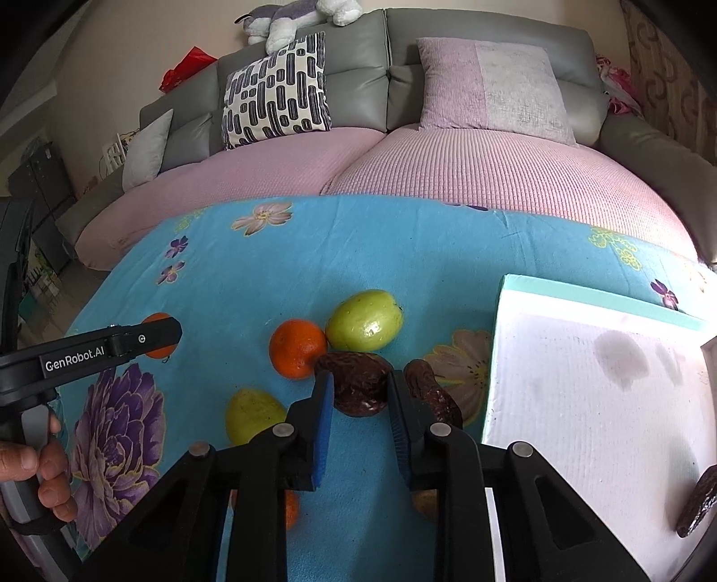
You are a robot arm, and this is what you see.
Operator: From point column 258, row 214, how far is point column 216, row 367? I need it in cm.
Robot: about 23.2 cm
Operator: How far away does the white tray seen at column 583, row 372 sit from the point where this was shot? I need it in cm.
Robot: about 13.2 cm
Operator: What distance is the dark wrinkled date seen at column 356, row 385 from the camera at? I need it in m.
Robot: about 0.123 m
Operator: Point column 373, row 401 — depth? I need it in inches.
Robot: about 4.8 in
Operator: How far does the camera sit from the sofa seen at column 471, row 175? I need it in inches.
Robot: about 13.3 in
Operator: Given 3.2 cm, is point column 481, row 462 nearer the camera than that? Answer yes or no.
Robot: no
